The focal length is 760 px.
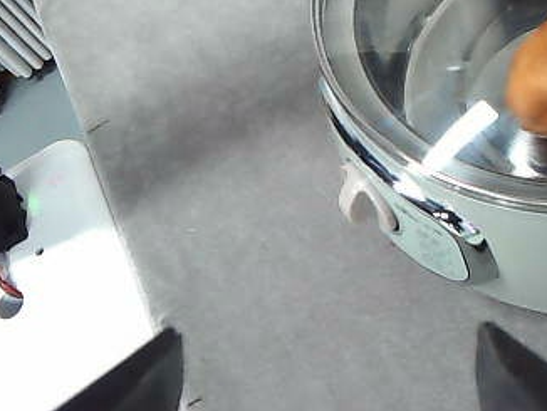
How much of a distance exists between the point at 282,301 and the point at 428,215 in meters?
0.15

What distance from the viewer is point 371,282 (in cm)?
42.4

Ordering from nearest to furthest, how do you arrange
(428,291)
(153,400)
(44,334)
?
(153,400), (428,291), (44,334)

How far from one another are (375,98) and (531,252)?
0.09 m

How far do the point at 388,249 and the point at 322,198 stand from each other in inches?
2.13

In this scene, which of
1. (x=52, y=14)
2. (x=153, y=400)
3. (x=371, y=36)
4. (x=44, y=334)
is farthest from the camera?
(x=52, y=14)

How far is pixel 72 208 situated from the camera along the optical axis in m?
0.52

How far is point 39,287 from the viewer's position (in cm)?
50.5

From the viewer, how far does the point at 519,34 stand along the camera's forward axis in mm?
414

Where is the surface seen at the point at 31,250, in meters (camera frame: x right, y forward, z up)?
(-0.160, 0.521, -0.030)

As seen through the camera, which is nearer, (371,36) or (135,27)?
(371,36)

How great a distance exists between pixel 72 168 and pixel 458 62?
0.911 feet

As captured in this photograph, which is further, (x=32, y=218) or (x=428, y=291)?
(x=32, y=218)

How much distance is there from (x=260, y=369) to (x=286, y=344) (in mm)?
19

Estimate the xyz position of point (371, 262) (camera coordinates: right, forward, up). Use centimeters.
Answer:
(5.6, 42.9, -3.2)

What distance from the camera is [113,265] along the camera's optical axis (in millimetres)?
491

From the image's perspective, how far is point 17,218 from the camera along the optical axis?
52.5 cm

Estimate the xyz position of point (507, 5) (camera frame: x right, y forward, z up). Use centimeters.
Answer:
(13.3, 42.0, 11.4)

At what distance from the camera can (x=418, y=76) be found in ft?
1.36

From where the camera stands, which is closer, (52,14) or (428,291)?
(428,291)

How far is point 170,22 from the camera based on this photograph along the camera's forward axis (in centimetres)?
57.0

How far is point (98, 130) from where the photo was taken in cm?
54.8

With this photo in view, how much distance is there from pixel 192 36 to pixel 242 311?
0.722ft
